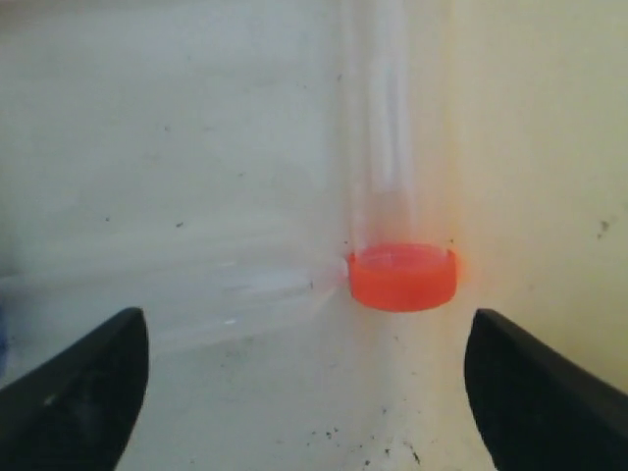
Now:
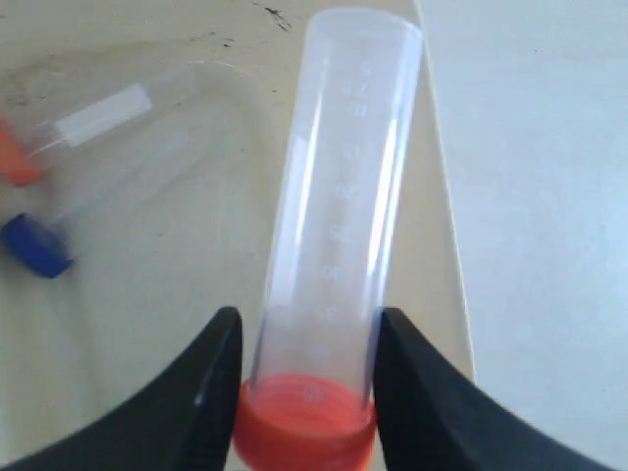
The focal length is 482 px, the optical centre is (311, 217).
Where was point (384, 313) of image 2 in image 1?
on the gripper
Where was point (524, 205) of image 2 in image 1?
out of view
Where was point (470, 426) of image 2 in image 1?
on the gripper
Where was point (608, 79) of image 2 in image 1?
out of view
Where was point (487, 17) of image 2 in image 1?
out of view
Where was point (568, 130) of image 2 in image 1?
out of view
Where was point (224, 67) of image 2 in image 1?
out of view
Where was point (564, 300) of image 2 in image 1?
out of view
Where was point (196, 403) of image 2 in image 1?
on the gripper
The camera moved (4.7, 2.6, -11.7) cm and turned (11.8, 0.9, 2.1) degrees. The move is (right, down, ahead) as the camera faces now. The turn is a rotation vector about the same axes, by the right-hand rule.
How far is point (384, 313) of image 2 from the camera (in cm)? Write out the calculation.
Same point in image 1: it moves with the camera, so can't triangulate
Depth by eye ≈ 11.5 cm
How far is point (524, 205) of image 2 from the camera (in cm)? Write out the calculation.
Same point in image 1: out of view, so can't triangulate
Depth by eye ≈ 33.5 cm
